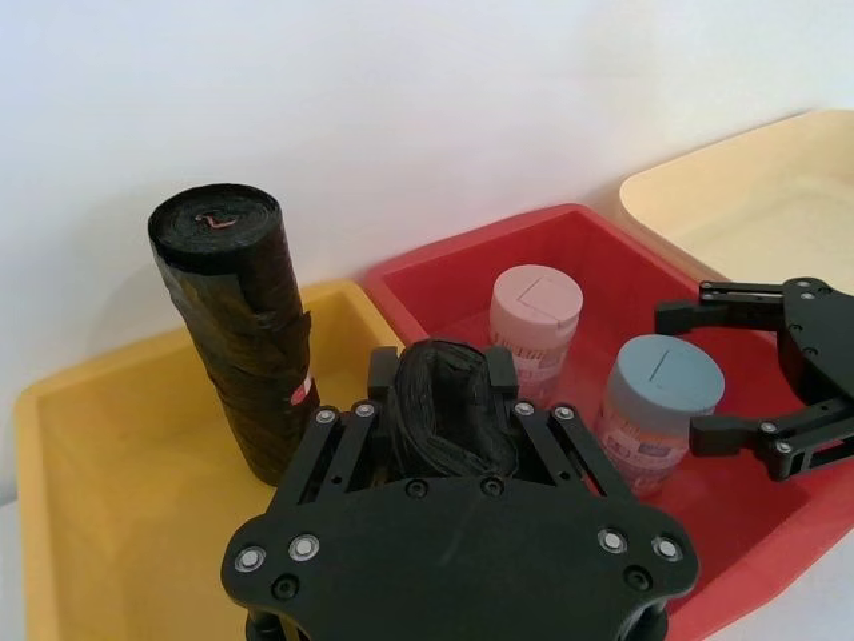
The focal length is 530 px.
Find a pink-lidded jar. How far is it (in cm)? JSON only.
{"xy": [538, 303], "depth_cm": 29.4}
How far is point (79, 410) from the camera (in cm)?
26.5
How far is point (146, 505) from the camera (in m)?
0.28
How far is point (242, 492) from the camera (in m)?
0.29
